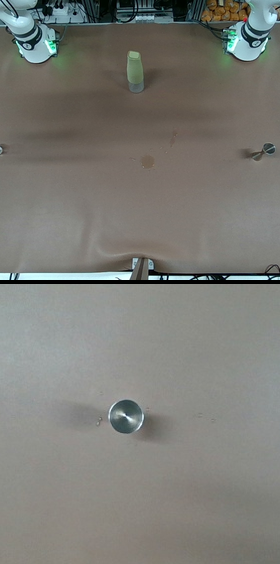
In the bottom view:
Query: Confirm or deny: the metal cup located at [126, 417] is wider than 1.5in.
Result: yes
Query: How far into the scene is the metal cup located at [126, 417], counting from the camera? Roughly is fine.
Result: 0.55m
